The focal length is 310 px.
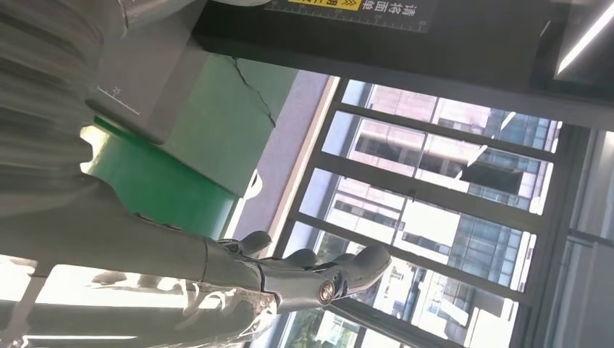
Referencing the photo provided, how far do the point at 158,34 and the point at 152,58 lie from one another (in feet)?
0.10

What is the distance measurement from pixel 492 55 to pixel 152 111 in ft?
1.28

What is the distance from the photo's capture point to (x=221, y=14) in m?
0.41

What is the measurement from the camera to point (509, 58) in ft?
0.98

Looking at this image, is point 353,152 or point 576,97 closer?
point 576,97

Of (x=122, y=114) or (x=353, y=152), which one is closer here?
(x=122, y=114)

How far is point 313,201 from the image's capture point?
9.500 feet

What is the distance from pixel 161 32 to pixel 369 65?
251 millimetres

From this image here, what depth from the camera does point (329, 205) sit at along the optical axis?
287.3 cm

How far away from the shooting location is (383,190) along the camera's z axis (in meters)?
2.85

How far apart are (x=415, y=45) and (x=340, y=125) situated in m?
2.83

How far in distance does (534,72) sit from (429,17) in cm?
11.8

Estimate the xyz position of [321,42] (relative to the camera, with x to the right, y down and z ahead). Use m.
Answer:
(0.018, -0.157, 0.360)

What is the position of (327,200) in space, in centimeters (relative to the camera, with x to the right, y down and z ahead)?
(20.1, 20.6, 288.8)

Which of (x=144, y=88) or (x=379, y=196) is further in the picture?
(x=379, y=196)

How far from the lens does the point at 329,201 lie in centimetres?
288.6

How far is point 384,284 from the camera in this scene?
2.53m

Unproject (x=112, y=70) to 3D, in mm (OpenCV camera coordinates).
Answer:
(-206, -114, 328)

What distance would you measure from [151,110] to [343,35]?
0.25 metres

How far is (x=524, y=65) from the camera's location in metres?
0.29

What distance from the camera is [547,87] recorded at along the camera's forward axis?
285mm
